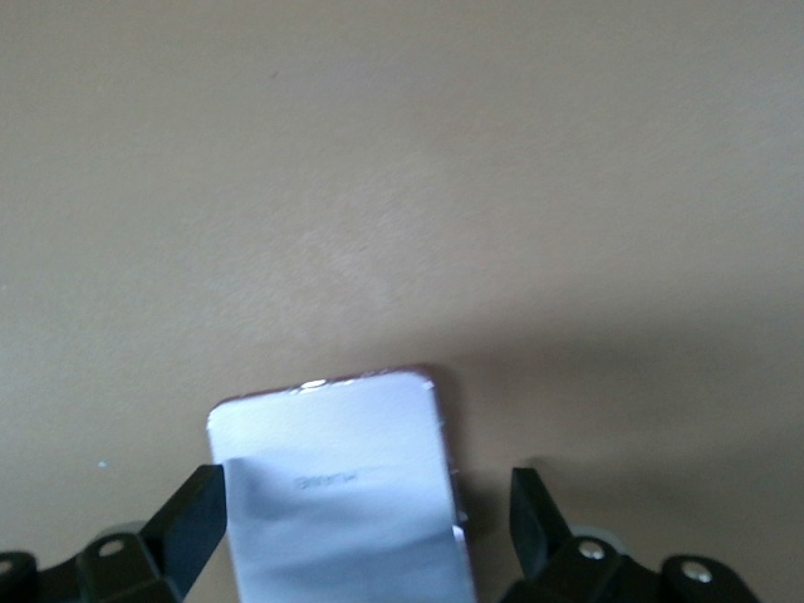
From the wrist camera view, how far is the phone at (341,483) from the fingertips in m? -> 0.016
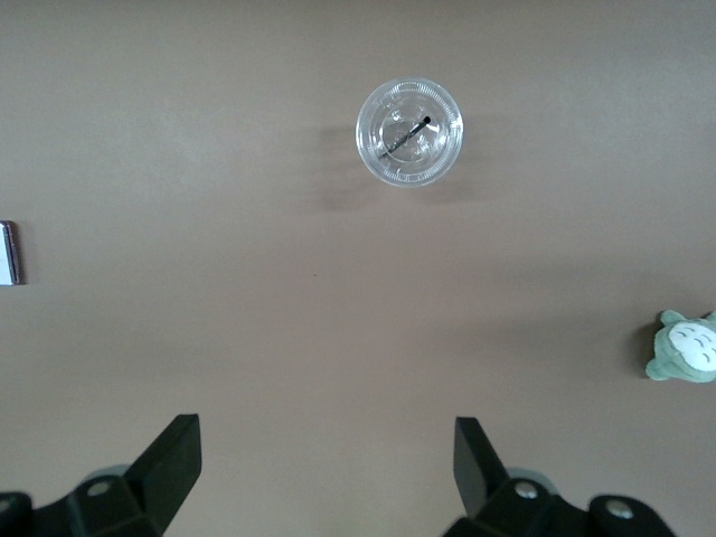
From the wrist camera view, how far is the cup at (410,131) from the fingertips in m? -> 0.308
